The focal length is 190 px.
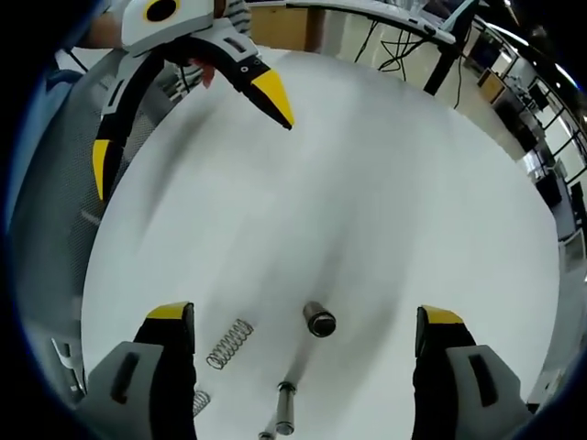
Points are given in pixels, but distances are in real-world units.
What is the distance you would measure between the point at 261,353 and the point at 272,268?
0.072 m

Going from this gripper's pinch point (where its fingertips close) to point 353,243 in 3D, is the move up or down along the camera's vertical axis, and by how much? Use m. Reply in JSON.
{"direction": "up", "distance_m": 0.045}

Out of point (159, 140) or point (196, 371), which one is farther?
point (159, 140)

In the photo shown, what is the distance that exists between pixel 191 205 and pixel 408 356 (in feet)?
0.817

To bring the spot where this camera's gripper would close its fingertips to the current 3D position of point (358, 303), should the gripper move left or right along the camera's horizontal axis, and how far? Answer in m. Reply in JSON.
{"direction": "right", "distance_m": 0.042}

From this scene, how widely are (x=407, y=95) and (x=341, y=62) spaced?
13.9 cm

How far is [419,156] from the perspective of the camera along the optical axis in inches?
7.84

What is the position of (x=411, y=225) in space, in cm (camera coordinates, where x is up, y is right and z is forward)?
(-0.2, 10.7, 16.8)

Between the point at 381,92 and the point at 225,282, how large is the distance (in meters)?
0.336

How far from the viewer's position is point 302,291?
146 mm

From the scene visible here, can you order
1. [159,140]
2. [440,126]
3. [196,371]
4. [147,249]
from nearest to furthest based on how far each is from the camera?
[196,371], [147,249], [159,140], [440,126]

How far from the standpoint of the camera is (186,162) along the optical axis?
0.590ft

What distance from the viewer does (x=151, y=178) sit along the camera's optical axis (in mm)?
173

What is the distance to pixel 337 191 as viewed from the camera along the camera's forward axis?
17.5 centimetres

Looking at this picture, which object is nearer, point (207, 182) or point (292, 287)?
point (292, 287)

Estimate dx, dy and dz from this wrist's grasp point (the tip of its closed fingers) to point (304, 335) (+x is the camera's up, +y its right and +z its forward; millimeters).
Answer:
(-25, -1, 9)

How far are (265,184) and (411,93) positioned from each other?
323mm

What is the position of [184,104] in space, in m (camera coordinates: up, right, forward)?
(0.185, -0.179, 0.217)

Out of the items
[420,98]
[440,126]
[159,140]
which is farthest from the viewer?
[420,98]

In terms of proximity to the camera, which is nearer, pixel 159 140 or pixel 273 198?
pixel 273 198

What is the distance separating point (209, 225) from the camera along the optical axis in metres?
0.159

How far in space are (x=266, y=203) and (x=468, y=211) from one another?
0.799 ft

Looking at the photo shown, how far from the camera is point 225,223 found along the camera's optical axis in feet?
0.527

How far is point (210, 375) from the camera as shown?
11.6 centimetres

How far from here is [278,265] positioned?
15.2cm

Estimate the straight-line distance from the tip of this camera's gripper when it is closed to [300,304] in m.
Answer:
0.018

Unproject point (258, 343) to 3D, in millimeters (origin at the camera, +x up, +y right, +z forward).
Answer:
(-94, -34, 130)
